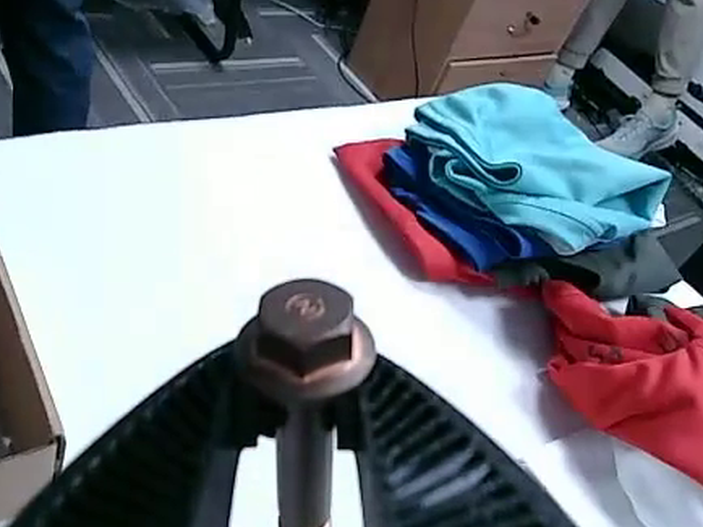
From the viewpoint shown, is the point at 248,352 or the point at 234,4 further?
the point at 234,4

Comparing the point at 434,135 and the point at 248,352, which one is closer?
the point at 248,352

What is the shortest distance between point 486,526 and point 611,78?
8.900ft

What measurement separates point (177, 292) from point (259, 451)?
0.357ft

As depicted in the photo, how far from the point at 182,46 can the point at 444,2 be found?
74.7 centimetres

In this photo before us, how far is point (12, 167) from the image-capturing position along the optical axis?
45.0 cm

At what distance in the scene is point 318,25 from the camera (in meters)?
2.43

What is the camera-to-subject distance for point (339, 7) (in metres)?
2.58

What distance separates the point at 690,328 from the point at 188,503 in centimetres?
40.0

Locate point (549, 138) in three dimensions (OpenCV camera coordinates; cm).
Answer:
(15.5, -9.7, 57.0)

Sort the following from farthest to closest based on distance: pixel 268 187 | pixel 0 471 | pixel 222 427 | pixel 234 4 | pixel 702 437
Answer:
pixel 234 4
pixel 268 187
pixel 702 437
pixel 0 471
pixel 222 427

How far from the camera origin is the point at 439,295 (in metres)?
0.50

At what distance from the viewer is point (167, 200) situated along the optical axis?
0.48 metres

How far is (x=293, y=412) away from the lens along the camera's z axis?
4.69 inches

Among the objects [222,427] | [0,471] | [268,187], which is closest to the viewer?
[222,427]

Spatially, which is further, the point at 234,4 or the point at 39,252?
the point at 234,4

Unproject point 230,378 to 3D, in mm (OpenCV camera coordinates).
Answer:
(-19, 18, 118)

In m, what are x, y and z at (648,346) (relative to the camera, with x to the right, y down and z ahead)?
(0.171, 0.047, 0.429)

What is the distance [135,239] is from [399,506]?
0.38 meters

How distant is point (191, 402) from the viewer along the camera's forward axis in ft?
0.36

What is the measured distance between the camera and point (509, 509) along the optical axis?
0.09 m

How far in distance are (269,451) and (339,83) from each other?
1948mm

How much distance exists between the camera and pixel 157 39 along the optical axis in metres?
2.03
